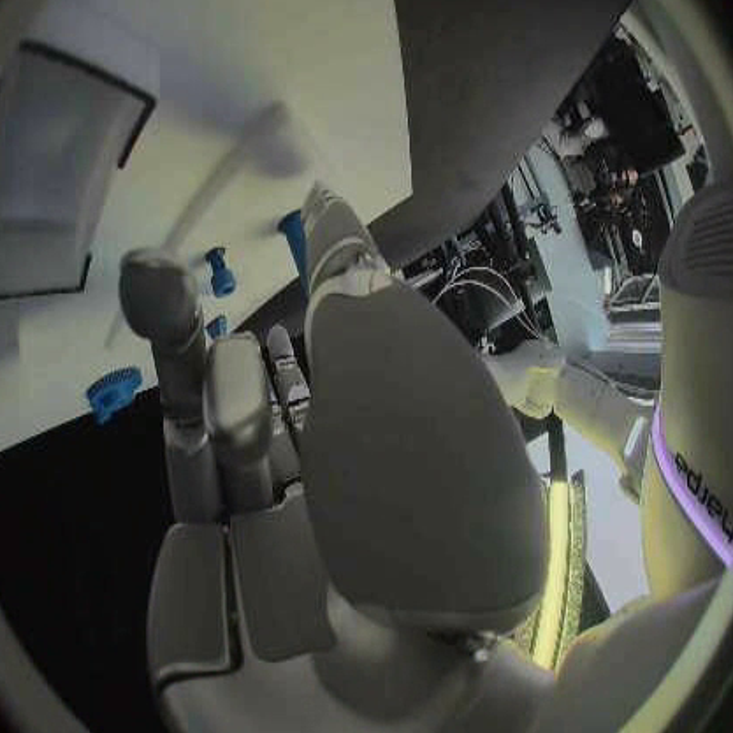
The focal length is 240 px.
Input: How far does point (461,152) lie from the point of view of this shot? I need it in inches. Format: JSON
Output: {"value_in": 6.6}
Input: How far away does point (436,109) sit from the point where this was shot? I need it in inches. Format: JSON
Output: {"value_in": 4.2}
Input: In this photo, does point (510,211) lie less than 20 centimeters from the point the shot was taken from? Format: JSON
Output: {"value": false}
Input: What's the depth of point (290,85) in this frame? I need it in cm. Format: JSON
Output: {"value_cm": 5.6}
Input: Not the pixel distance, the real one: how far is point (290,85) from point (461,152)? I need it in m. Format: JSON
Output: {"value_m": 0.174}
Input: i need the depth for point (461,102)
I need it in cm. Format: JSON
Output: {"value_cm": 10.6}
